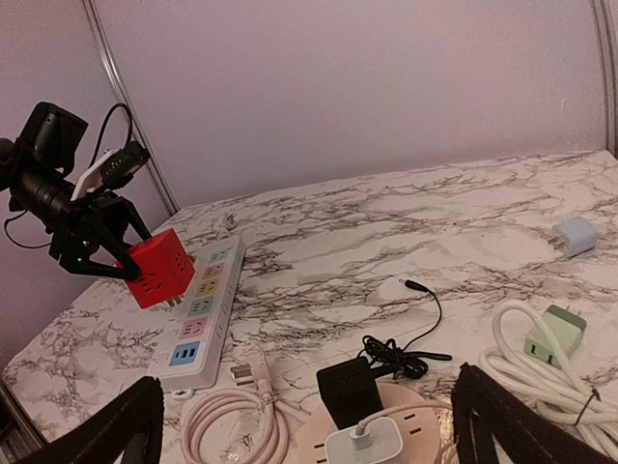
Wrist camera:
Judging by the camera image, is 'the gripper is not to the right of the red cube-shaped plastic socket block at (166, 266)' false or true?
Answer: false
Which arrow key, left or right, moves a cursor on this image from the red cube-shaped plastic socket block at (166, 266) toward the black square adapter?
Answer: right
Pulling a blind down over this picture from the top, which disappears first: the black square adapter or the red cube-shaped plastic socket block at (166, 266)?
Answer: the red cube-shaped plastic socket block
